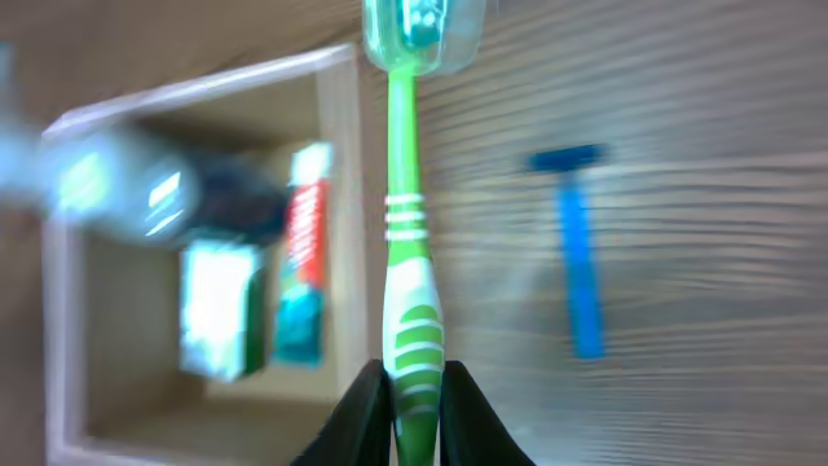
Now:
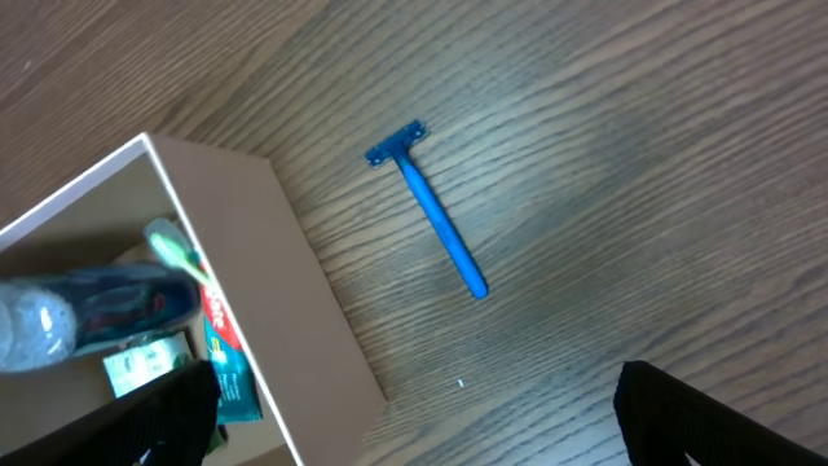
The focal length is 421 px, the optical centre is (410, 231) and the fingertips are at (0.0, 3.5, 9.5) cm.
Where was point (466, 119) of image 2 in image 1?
[651, 164]
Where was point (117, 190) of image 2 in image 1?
[275, 96]
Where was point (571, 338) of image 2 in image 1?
[666, 445]
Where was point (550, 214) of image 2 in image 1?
[702, 306]
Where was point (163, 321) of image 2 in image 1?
[256, 234]
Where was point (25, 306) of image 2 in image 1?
[166, 164]
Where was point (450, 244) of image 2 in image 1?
[581, 288]
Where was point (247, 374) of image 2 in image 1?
[315, 319]
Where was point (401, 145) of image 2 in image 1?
[569, 163]
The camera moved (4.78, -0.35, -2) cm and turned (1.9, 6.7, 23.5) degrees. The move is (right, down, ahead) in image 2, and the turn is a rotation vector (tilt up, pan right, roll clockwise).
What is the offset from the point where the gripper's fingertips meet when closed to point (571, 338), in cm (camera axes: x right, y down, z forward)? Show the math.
Match in image 1: (666, 445)
Lens distortion: small
Corrected for the turn = (666, 445) rotated by (-1.9, -6.7, -23.5) degrees = (668, 342)
Disparity in x = 668 - 571 = 97 px
Pixels from centre = 668 - 410 = 258 px
Depth = (focal length * move right - pixels from centre * move ahead) / disparity = (421 * 4.78 - 258 * (-2)) / 97 = (2012.38 - (-516)) / 97 = 2528.38 / 97 = 26.1 cm
Right of the camera = (x - centre x) * depth / focal length = (571 - 410) * 26.1 / 421 = 10.0 cm
Down from the camera = (y - centre y) * depth / focal length = (338 - 231) * 26.1 / 421 = 6.6 cm
From the fingertips = (right, down, depth) - fingertips = (10.0, 6.6, 26.1) - (0.0, 3.5, 9.5) = (10.0, 3.1, 16.6) cm
Is that point where the fingertips would close? no
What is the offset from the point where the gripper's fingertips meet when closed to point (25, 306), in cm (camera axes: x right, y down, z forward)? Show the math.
Match in image 1: (166, 164)
Lens distortion: small
Corrected for the turn = (166, 164) rotated by (-1.9, -6.7, -23.5) degrees = (92, 294)
Disparity in x = 92 - 25 = 67 px
Pixels from centre = 92 - 410 = -318 px
Depth = (focal length * move right - pixels from centre * move ahead) / disparity = (421 * 4.78 - (-318) * (-2)) / 67 = (2012.38 - 636) / 67 = 1376.38 / 67 = 20.5 cm
Right of the camera: about -19.0 cm
Down from the camera: about 3.7 cm
From the fingertips = (right, down, depth) - fingertips = (-19.0, 3.7, 20.5) - (0.0, 3.5, 9.5) = (-19.0, 0.2, 11.0) cm
Is that point where the fingertips would close? no
